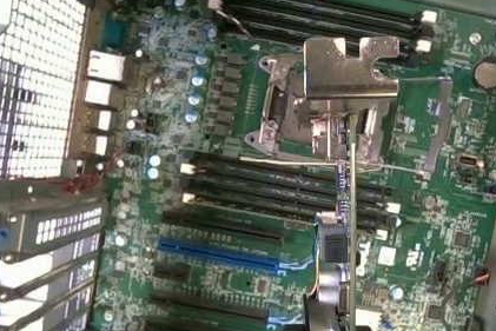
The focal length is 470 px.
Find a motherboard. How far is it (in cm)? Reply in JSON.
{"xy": [218, 185], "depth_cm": 33.7}
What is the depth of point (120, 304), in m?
0.35
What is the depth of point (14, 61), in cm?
23.4
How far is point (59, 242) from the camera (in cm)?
27.6
